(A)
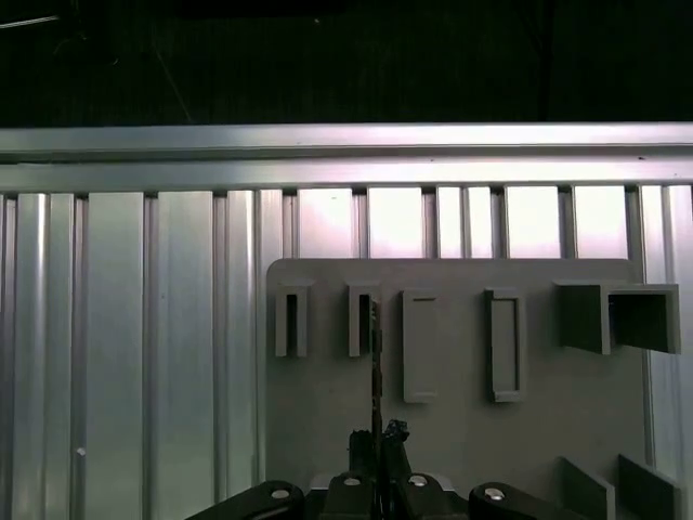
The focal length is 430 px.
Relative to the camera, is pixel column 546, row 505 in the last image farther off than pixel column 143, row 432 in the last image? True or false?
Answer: False.
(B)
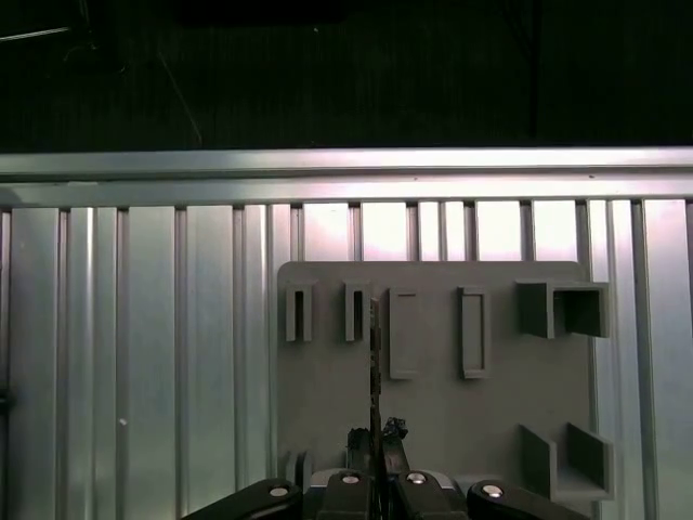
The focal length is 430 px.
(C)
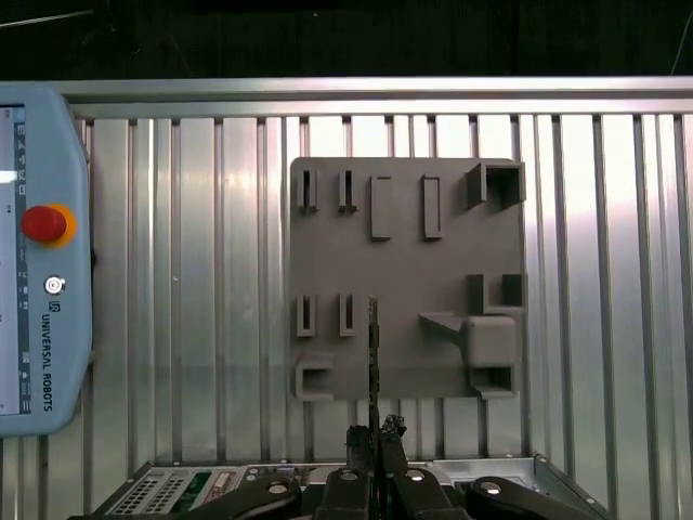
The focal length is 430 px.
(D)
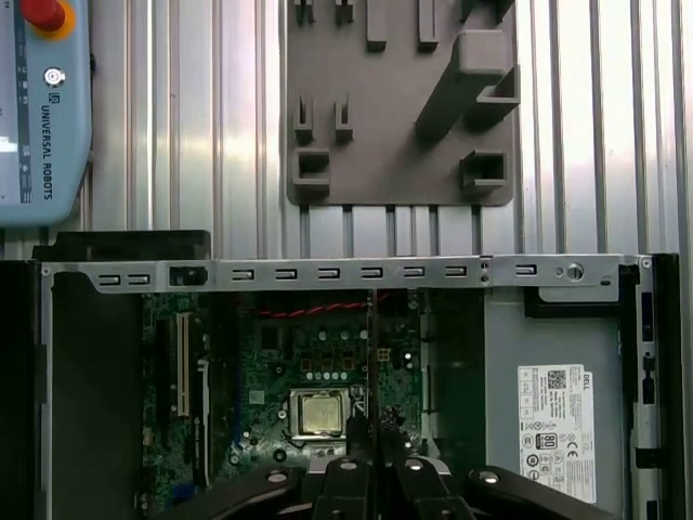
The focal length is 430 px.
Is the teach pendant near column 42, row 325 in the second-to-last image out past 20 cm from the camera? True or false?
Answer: True.
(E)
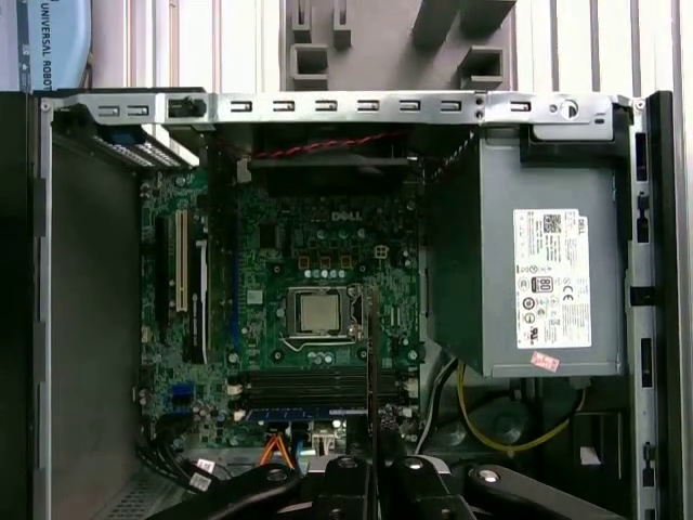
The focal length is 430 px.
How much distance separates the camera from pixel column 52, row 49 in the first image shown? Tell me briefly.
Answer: Looks like 104.1 cm.
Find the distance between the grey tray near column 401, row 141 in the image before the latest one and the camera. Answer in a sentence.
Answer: The depth is 38.9 cm.
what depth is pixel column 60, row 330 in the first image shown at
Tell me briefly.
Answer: Approximately 23.5 cm.
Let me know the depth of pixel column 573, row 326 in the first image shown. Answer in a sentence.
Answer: Pixel column 573, row 326 in the first image shown sits about 22.2 cm away.
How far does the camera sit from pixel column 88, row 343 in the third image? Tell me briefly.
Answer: Estimated at 35.4 cm.
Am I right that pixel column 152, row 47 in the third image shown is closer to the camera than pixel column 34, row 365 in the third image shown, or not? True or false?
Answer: False.
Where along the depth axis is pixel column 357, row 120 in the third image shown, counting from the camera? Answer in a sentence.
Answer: It's 39.5 cm away.
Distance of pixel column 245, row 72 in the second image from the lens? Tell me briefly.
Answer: 109.7 cm.
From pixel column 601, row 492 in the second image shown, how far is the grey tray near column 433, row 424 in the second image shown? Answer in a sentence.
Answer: I'd say 10.1 cm.
